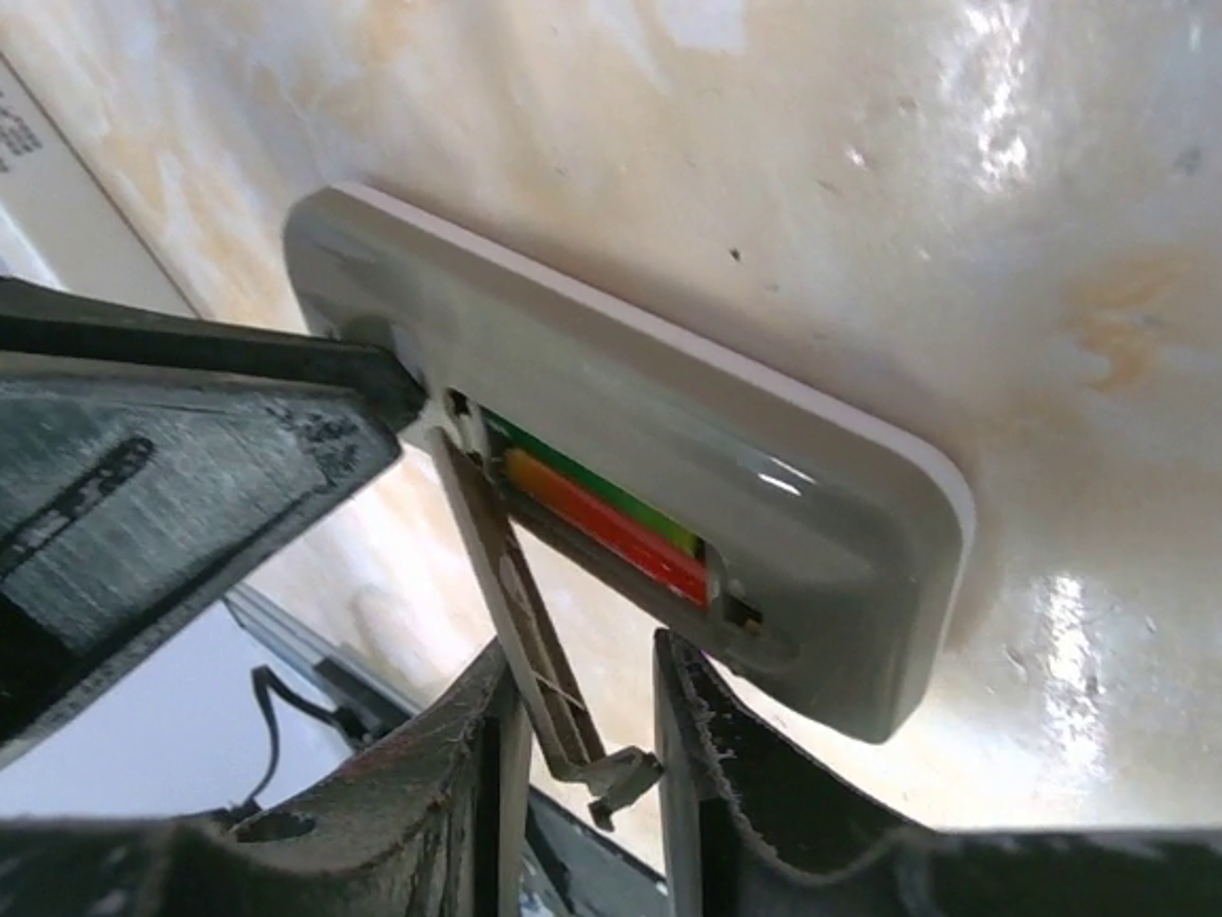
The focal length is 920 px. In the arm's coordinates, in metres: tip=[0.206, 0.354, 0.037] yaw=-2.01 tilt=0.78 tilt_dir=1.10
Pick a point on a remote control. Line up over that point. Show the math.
Remote control: pixel (824, 532)
Going straight down, the gripper lands at: (700, 552)
Gap right in the image ≈ 0.030 m
Gap up in the image ≈ 0.046 m
Image right, in the arm's axes = (cos(yaw), sin(yaw)) = (cos(-2.01), sin(-2.01)) = (-0.425, -0.905)
Image up, in the arm's axes = (-sin(yaw), cos(yaw)) = (0.905, -0.425)
Move = gap right × image right + gap up × image up = 0.030 × (-0.425, -0.905) + 0.046 × (0.905, -0.425) = (0.029, -0.047) m
Goal = tip + move = (0.206, 0.354) + (0.029, -0.047) = (0.235, 0.307) m
Distance to move = √(0.029² + (-0.047)²) = 0.055 m
Already lined up (within 0.02 m)? 0.055 ≥ 0.02, so no
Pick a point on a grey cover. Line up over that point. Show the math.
Grey cover: pixel (536, 638)
Going straight down, the gripper lands at: (700, 552)
Gap right in the image ≈ -0.002 m
Gap up in the image ≈ 0.010 m (measured in the arm's xy plane; from this camera angle, the point appears below the landing spot)
Image right, in the arm's axes = (cos(yaw), sin(yaw)) = (cos(-2.01), sin(-2.01)) = (-0.425, -0.905)
Image up, in the arm's axes = (-sin(yaw), cos(yaw)) = (0.905, -0.425)
Move = gap right × image right + gap up × image up = -0.002 × (-0.425, -0.905) + 0.010 × (0.905, -0.425) = (0.010, -0.002) m
Goal = tip + move = (0.206, 0.354) + (0.010, -0.002) = (0.216, 0.352) m
Distance to move = √(0.010² + (-0.002)²) = 0.010 m
Already lined up (within 0.02 m)? 0.010 < 0.02, so yes
